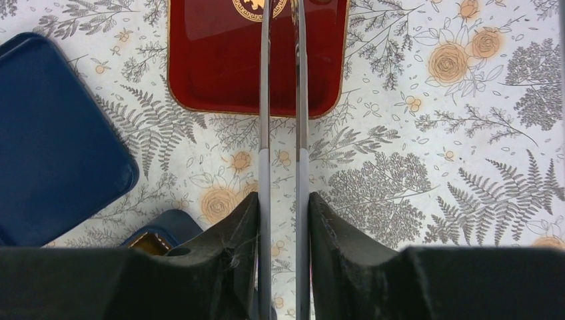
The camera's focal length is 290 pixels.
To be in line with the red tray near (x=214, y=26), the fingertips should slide 7 centimeters left.
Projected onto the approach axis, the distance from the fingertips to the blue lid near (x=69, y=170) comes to 11 centimeters.
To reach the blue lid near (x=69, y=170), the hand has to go left.
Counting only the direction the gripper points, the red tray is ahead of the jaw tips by 21 centimeters.
